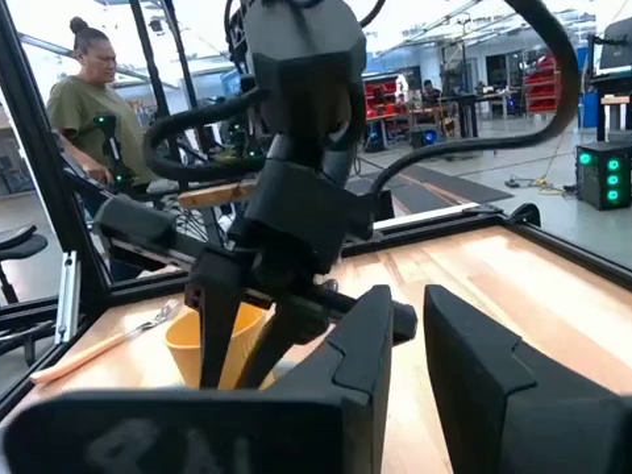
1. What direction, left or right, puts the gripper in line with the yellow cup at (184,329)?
Left, I think.
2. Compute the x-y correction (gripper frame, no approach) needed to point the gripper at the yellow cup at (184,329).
Move 16.9 centimetres to the left and 14.9 centimetres down.
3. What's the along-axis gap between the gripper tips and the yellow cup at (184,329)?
It's 21.7 centimetres.
